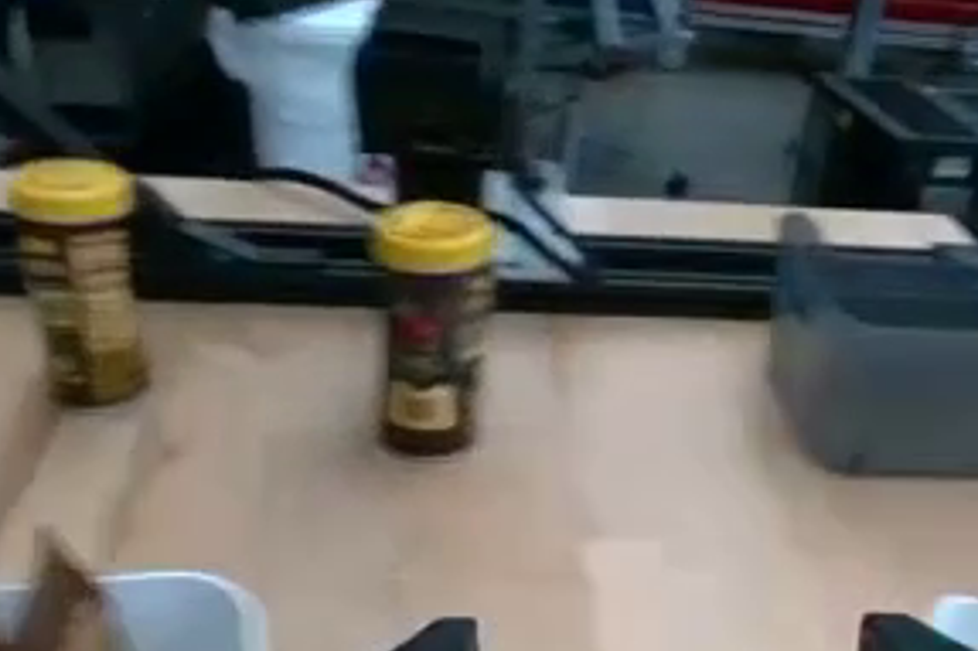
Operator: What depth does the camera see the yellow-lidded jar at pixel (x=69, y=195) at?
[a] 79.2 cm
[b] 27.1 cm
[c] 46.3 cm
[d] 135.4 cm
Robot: c
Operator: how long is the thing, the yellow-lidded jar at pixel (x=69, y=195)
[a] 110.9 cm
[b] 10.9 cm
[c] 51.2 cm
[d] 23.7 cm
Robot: b
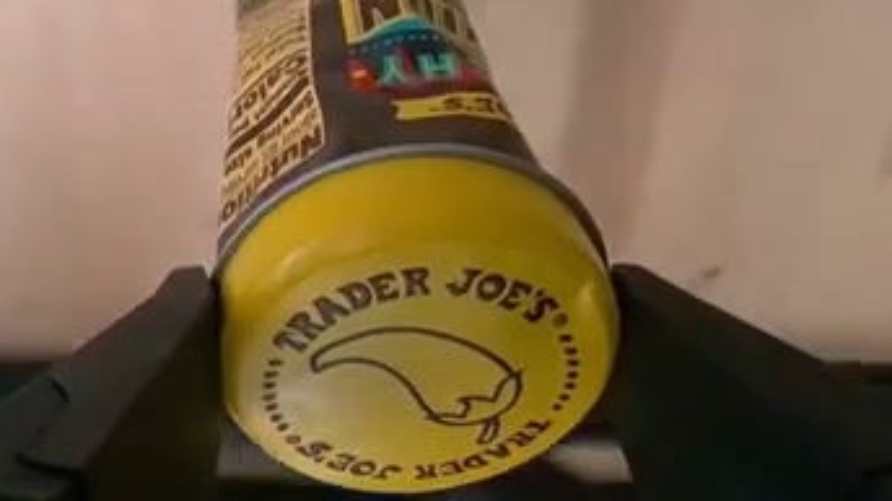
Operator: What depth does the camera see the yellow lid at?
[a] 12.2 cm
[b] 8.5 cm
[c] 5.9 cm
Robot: b
